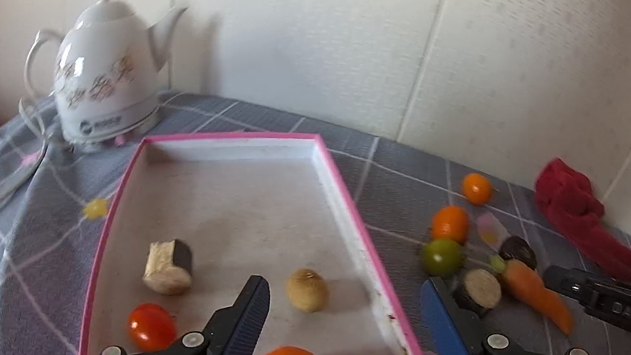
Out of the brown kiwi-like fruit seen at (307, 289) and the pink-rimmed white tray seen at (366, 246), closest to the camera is the brown kiwi-like fruit.
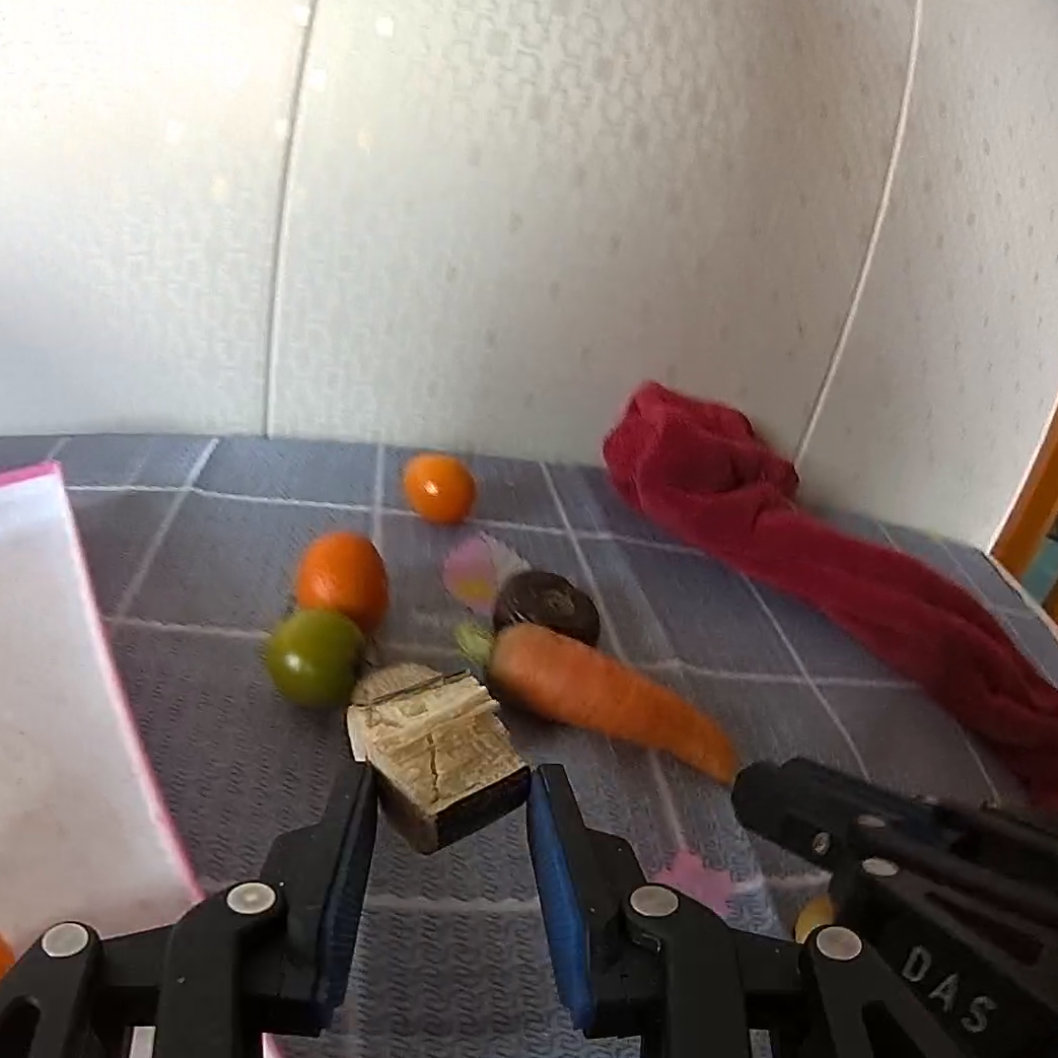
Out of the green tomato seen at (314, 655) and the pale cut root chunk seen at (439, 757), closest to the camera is the pale cut root chunk.
